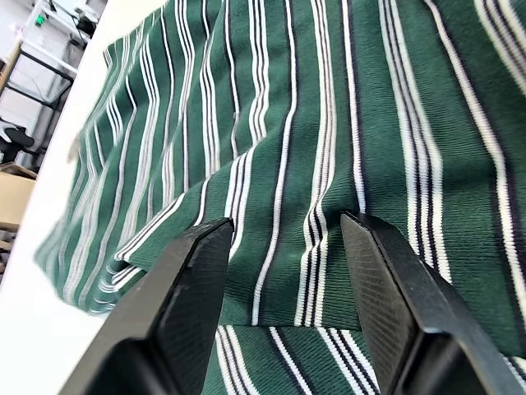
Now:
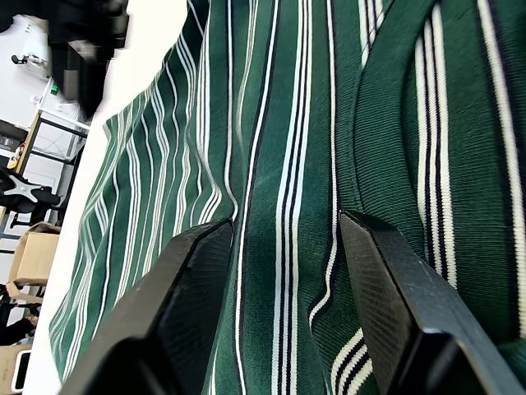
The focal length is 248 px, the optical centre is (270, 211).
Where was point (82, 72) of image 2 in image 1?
out of view
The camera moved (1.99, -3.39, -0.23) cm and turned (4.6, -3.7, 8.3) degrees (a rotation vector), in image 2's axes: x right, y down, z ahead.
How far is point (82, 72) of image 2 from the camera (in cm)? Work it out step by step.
Match in image 1: out of view, so can't triangulate
Depth by eye ≈ 20.5 cm
